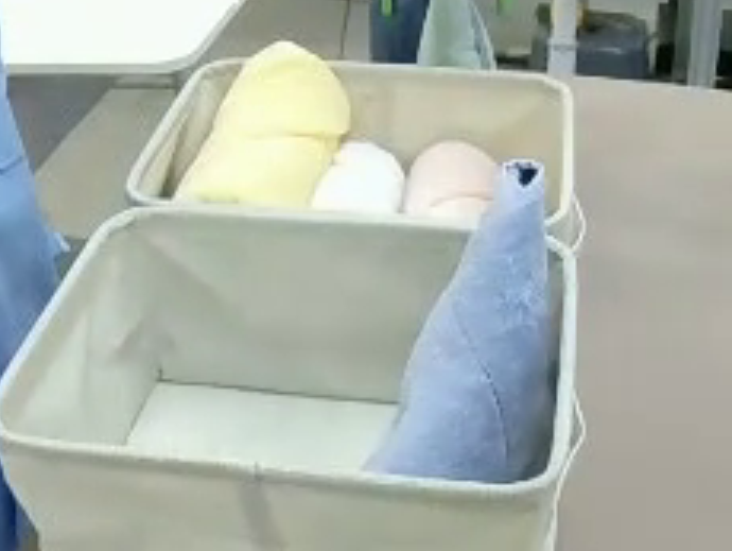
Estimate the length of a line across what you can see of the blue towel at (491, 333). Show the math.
Physical span ≈ 7.1 cm
Edge pixels: (434, 312), (556, 358)
Apparent span = √((556 − 434)² + (358 − 312)²) = 130 px
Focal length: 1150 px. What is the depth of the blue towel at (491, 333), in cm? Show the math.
Distance = focal length × physical span / apparent span = 1150 × 7.1 / 130 = 62.8 cm
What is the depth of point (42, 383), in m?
0.608
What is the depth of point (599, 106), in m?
1.090
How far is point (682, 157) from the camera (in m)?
1.010
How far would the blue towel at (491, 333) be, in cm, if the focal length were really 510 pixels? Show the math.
Distance = focal length × physical span / apparent span = 510 × 7.1 / 130 = 27.9 cm
